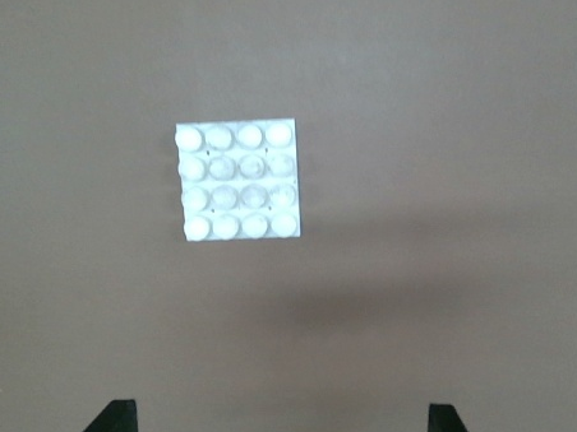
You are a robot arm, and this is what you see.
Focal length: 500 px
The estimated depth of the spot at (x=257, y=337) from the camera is 57.8 centimeters.
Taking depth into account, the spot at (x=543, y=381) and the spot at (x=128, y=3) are 62.9 centimeters apart.
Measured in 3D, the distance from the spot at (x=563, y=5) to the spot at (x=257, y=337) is 48.9 centimeters.
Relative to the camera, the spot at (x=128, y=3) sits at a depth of 53.3 centimeters.
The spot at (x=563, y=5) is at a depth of 49.7 centimeters.
